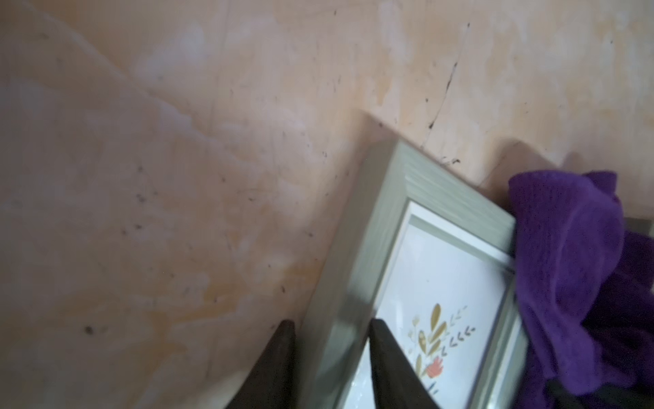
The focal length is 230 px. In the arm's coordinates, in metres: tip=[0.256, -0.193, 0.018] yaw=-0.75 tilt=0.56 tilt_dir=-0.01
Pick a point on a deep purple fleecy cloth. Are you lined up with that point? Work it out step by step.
Deep purple fleecy cloth: pixel (584, 264)
Where the gripper would land: (329, 331)
Error right in the picture ≈ 0.141 m
Error up in the picture ≈ 0.014 m
Picture right, in the arm's axes = (cos(yaw), sin(yaw)) = (cos(-0.75), sin(-0.75)) = (0.732, -0.682)
Picture up, in the arm's axes = (-sin(yaw), cos(yaw)) = (0.682, 0.732)
Move = error right · picture right + error up · picture up = 0.141 · (0.732, -0.682) + 0.014 · (0.682, 0.732) = (0.113, -0.086) m
Target = tip + move = (0.256, -0.193) + (0.113, -0.086) = (0.369, -0.279) m
Distance to move = √(0.113² + (-0.086)²) = 0.142 m
Lined up (within 0.02 m)? 0.142 ≥ 0.02, so no
